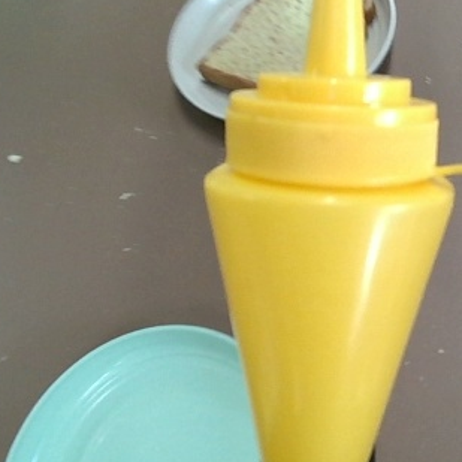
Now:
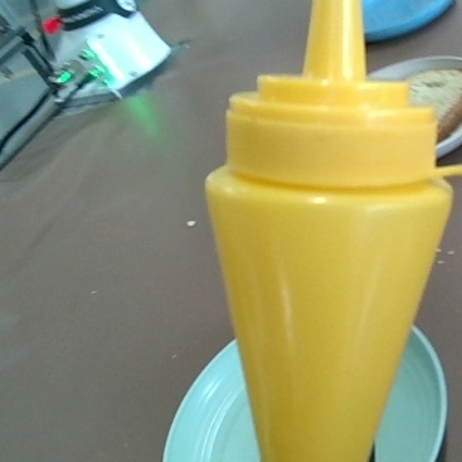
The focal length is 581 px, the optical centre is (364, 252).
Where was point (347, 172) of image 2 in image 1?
moved
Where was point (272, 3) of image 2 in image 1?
out of view
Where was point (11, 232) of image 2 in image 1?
out of view
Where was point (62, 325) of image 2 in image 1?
out of view
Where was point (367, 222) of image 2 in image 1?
moved
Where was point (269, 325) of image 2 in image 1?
moved
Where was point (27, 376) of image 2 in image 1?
out of view
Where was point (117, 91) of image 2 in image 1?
out of view
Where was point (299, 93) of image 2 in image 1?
moved
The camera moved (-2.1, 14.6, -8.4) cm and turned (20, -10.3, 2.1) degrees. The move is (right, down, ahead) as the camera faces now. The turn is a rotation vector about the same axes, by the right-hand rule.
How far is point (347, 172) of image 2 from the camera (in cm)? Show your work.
In image 1: it moved, so can't triangulate
Depth by eye ≈ 9.0 cm
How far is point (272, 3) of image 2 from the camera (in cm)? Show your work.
In image 1: out of view, so can't triangulate
Depth by eye ≈ 109.4 cm
